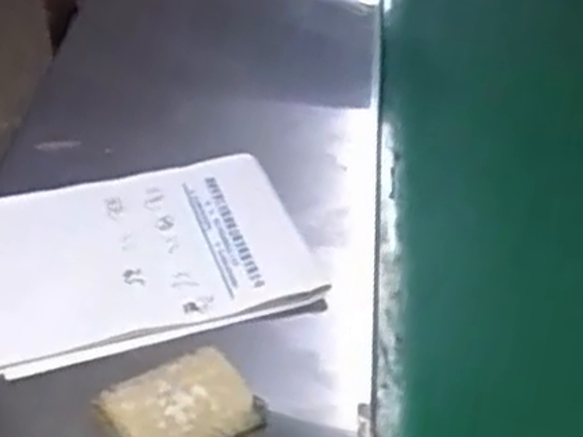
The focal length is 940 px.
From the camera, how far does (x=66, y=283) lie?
20.65 inches

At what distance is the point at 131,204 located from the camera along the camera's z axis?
22.58 inches

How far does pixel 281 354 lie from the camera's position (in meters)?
0.502

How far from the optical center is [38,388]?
47.2 centimetres

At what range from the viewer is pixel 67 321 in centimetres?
50.3

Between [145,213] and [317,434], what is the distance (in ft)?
0.606

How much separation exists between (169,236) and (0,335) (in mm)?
113

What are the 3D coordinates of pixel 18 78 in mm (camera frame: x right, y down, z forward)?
(-582, -298, 2031)

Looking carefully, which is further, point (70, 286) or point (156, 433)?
point (70, 286)

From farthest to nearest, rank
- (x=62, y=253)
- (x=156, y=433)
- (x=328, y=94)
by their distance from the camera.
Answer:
1. (x=328, y=94)
2. (x=62, y=253)
3. (x=156, y=433)

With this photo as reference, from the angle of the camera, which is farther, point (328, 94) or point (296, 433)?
point (328, 94)

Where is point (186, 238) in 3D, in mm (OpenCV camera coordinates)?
(-61, 12, 551)

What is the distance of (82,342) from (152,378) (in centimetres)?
5.3

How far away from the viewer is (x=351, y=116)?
102.88 inches

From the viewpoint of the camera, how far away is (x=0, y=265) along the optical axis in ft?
1.749

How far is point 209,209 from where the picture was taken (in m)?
0.569

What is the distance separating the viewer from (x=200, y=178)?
0.594 metres

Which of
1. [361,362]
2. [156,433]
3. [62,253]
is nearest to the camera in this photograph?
[156,433]

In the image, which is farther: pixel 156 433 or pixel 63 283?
pixel 63 283

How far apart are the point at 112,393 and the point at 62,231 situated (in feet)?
0.459

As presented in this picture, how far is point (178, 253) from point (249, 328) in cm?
6.6

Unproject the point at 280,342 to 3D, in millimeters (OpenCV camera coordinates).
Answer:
(-6, 67, 510)

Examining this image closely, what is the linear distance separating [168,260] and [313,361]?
105 mm
